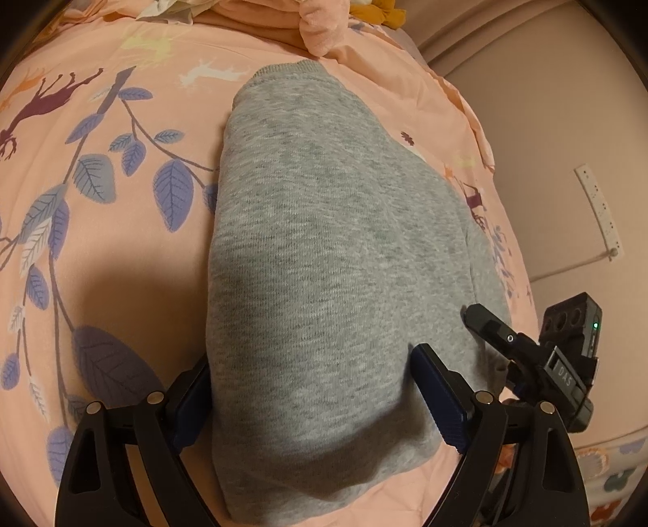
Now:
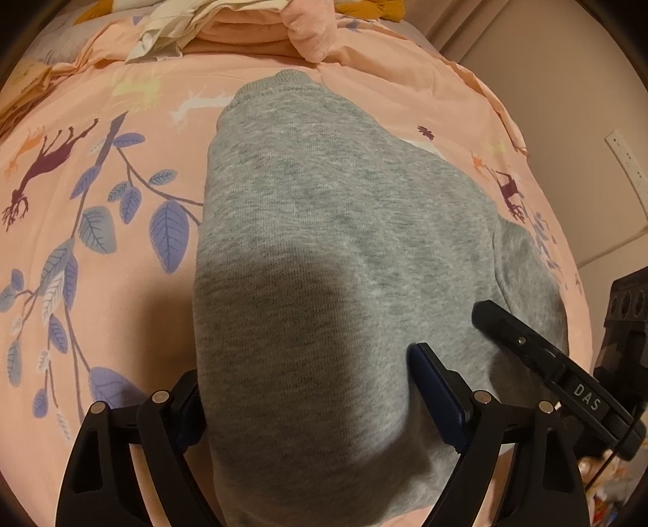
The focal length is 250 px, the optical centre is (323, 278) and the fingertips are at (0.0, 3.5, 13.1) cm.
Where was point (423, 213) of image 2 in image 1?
[414, 203]
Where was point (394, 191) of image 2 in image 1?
[393, 181]
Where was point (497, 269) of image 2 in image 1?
[470, 264]
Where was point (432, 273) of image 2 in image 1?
[422, 253]
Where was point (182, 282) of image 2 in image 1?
[185, 241]
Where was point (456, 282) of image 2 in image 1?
[442, 264]
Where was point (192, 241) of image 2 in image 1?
[197, 202]
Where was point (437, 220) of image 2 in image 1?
[423, 213]
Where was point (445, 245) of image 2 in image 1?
[430, 232]
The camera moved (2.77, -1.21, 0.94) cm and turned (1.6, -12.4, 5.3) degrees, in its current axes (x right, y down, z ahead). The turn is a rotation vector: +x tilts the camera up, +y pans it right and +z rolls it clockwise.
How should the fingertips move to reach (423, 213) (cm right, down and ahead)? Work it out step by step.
Same point in image 1: (414, 203)
Lens distortion: small
Without the rotation = (414, 203) rotated by (-1.6, 12.4, -5.3) degrees = (472, 191)
Disparity in x = 472 - 423 = 49 px
Pixels from centre = 472 - 323 = 149 px
Depth = (focal length * move right - pixels from centre * move ahead) / disparity = (250 * 2.77 - 149 * 0.94) / 49 = (692.5 - 140.06) / 49 = 552.44 / 49 = 11.3 cm
Right of the camera: about 4.9 cm
Down from the camera: about -3.2 cm
From the fingertips = (right, down, depth) - fingertips = (4.9, -3.2, 11.3) - (0.0, 3.5, 13.1) = (4.9, -6.7, -1.8) cm
Is that point where the fingertips would close? no
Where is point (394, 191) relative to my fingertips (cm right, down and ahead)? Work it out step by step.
Same point in image 1: (393, 181)
Lens distortion: small
Without the rotation = (393, 181) rotated by (-1.6, 12.4, -5.3) degrees = (445, 172)
Disparity in x = 445 - 394 = 51 px
Pixels from centre = 445 - 323 = 122 px
Depth = (focal length * move right - pixels from centre * move ahead) / disparity = (250 * 2.77 - 122 * 0.94) / 51 = (692.5 - 114.68) / 51 = 577.82 / 51 = 11.3 cm
Right of the camera: about 3.5 cm
Down from the camera: about -4.2 cm
From the fingertips = (right, down, depth) - fingertips = (3.5, -4.2, 11.3) - (0.0, 3.5, 13.1) = (3.5, -7.7, -1.8) cm
Is that point where the fingertips would close? no
